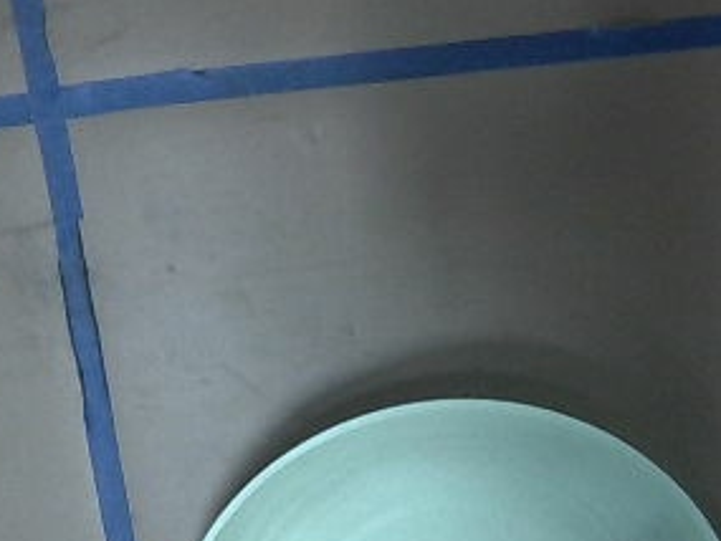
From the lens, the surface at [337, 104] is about 38.7 cm away.
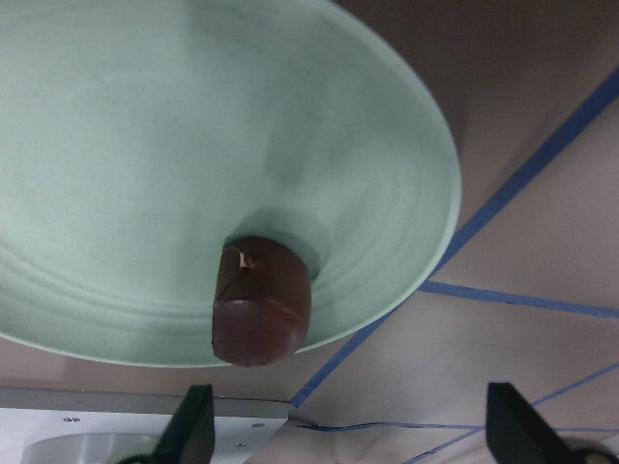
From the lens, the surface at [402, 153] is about 14.5 cm away.
